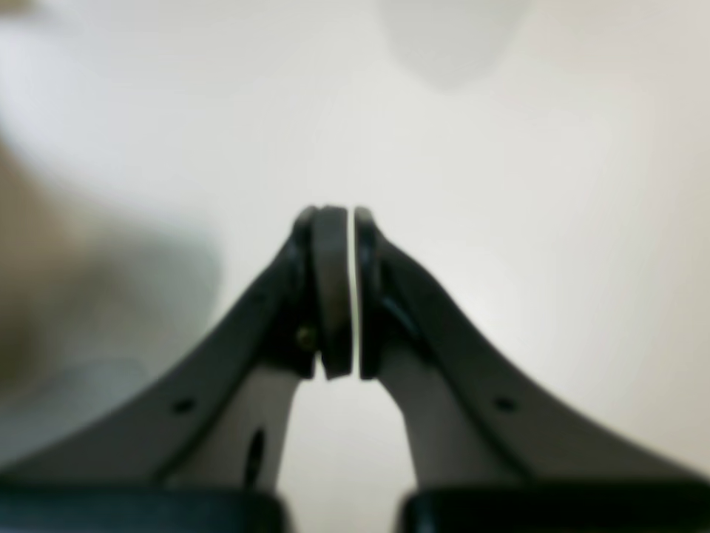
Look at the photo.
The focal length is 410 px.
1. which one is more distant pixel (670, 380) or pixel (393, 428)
That's pixel (670, 380).
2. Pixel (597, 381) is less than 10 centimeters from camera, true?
no
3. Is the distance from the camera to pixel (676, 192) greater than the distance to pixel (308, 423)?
yes
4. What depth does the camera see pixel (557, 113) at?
I'd estimate 24.2 centimeters.
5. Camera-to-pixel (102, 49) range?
Somewhere near 17.8 centimeters.
